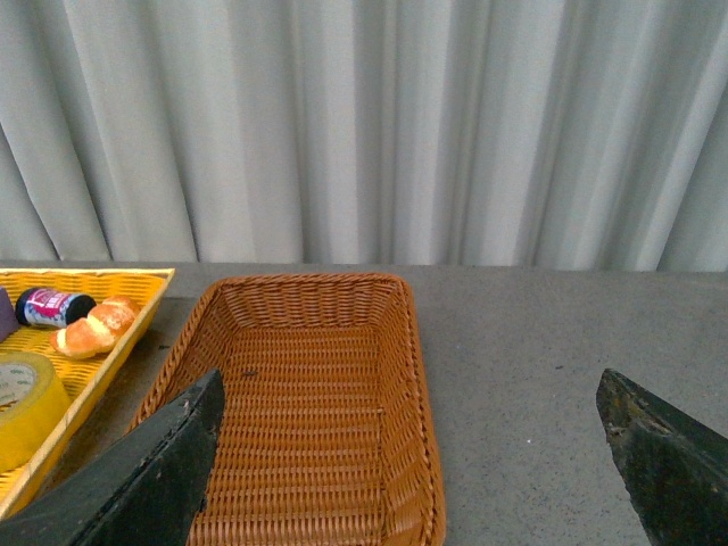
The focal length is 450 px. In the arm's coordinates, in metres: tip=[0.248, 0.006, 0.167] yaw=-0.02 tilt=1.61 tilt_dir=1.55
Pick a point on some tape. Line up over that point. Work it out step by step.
Tape: pixel (34, 397)
Where the gripper would land: below the picture
Offset right in the picture ≈ -0.297 m
Offset up in the picture ≈ 0.213 m
Picture right, in the arm's axes = (cos(yaw), sin(yaw)) = (cos(-0.02), sin(-0.02)) = (1.000, -0.020)
Picture up, in the arm's axes = (-sin(yaw), cos(yaw)) = (0.020, 1.000)
Move = offset right × picture right + offset up × picture up = -0.297 × (1.000, -0.020) + 0.213 × (0.020, 1.000) = (-0.293, 0.219) m
New position = tip + move = (0.248, 0.006) + (-0.293, 0.219) = (-0.045, 0.225) m
Distance to move = √((-0.293)² + 0.219²) = 0.366 m
Lined up before moving (within 0.02 m)? 0.366 ≥ 0.02, so no
